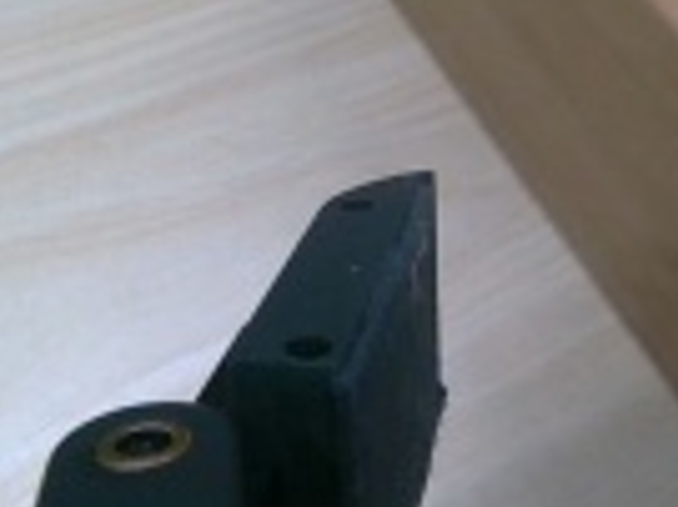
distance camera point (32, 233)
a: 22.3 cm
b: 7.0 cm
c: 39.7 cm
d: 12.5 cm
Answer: a: 22.3 cm
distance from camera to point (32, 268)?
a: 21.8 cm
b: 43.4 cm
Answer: a: 21.8 cm
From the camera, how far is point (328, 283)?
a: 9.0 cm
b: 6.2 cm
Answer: a: 9.0 cm
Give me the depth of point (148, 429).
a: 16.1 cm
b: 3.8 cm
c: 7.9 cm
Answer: c: 7.9 cm
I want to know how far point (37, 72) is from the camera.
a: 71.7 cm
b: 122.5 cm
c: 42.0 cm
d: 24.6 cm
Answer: d: 24.6 cm
